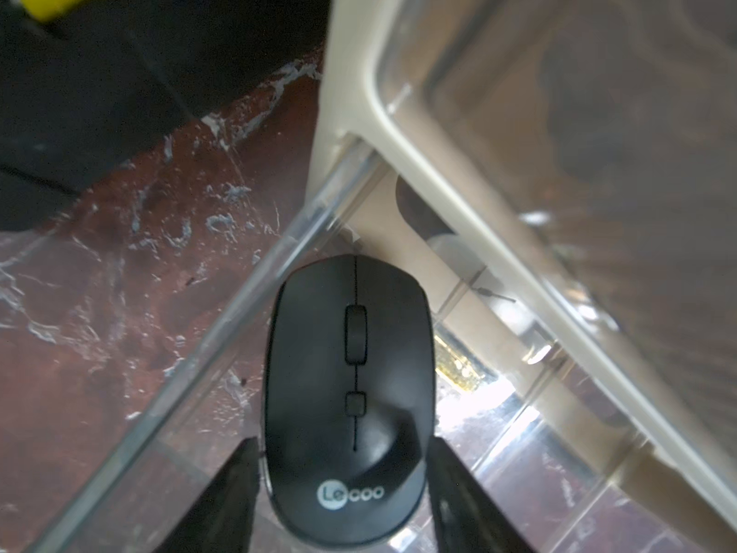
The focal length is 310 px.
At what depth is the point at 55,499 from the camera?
17.2cm

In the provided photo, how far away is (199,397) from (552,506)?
279 millimetres

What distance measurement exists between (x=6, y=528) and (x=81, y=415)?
75 mm

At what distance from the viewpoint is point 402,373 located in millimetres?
101

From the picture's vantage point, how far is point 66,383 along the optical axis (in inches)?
6.74

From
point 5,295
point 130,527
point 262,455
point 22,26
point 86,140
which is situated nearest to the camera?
point 22,26

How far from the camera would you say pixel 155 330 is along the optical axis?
7.18 inches

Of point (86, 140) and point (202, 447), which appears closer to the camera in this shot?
point (86, 140)

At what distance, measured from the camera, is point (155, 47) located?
0.112m

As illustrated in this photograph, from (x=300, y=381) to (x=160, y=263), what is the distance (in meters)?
0.144

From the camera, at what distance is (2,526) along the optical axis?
0.545ft

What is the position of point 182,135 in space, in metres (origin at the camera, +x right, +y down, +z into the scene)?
(-0.116, -0.082, 0.182)

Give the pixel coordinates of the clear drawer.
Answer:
(207, 344)

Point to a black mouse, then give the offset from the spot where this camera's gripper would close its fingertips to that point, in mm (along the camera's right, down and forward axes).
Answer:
[349, 373], offset (2, -22, 2)

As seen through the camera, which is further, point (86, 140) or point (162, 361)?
point (162, 361)

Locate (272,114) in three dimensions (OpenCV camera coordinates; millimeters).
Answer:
(-63, -98, 195)

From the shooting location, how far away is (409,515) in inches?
3.89

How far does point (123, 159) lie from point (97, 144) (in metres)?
0.028

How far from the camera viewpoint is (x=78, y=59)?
0.096 meters
